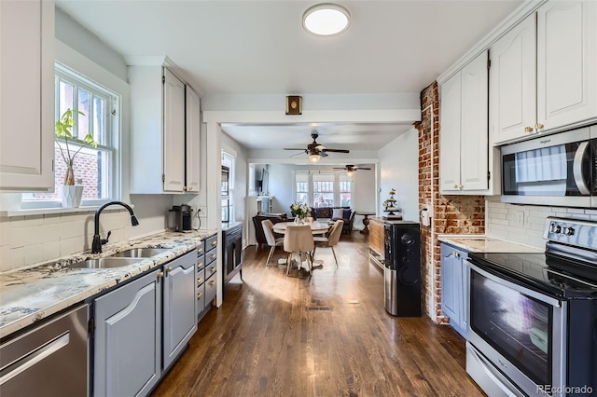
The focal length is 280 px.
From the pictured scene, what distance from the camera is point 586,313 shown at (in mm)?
1225

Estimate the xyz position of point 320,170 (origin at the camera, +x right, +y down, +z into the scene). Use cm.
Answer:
(78, -102, 987)

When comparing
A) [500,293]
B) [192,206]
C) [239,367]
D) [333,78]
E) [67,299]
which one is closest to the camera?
[67,299]

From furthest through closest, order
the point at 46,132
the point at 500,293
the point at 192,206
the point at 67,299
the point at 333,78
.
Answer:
the point at 192,206 > the point at 333,78 > the point at 500,293 > the point at 46,132 > the point at 67,299

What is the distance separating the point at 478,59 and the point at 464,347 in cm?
241

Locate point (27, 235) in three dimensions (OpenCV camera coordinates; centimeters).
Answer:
(-151, 21, 154)

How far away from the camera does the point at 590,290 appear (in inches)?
48.4

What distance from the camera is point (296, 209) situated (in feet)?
17.3

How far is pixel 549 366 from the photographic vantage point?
1.30m

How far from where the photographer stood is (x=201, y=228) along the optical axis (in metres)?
3.19

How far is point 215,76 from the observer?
2730mm

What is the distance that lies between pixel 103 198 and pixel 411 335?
2.95m

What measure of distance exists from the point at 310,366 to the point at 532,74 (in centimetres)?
251

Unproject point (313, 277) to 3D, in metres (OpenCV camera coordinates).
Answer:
(0.24, 1.25, 4.39)

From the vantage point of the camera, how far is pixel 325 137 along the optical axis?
547 centimetres

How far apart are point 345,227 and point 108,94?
7681mm

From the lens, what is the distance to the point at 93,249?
1894 mm

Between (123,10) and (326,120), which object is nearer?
(123,10)

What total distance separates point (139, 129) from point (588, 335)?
3200 mm

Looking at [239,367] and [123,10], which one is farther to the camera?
[239,367]

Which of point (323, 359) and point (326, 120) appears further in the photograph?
point (326, 120)

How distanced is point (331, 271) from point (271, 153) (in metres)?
3.34

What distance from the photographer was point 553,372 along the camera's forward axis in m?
1.28
